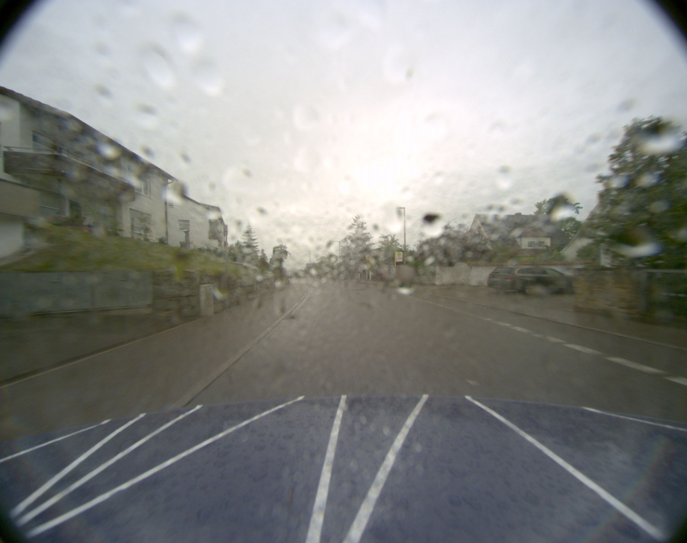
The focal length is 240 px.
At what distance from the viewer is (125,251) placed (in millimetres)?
9992

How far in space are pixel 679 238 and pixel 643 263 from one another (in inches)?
67.5

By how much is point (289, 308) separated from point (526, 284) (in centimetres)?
1155

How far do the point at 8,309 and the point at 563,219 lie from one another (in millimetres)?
58172

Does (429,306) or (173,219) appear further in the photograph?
(173,219)

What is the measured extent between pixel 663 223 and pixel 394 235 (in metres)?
27.8

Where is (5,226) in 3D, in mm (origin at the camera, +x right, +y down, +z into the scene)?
(-9567, -1340, 6812)

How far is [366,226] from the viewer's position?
181 feet

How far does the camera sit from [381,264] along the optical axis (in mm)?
34665

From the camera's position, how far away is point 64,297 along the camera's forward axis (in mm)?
6175

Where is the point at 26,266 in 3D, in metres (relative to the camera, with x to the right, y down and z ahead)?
(-8.84, -0.22, 6.70)

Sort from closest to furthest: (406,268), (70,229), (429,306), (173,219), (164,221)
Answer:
(429,306) < (70,229) < (164,221) < (406,268) < (173,219)

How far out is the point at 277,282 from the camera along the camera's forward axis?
20026mm

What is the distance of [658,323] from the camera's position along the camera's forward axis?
19.5 feet

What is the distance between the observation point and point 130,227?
14985 millimetres

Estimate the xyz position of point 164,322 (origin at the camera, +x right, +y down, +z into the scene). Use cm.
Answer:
(-545, 145, 731)

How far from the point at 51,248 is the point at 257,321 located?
6.74 meters

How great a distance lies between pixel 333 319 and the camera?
28.2 ft

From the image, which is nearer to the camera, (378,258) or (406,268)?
(406,268)

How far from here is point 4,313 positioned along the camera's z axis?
224 inches

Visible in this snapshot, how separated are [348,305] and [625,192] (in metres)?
10.1

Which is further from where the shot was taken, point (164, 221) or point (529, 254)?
point (529, 254)

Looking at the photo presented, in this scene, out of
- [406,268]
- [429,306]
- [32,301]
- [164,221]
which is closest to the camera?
[32,301]
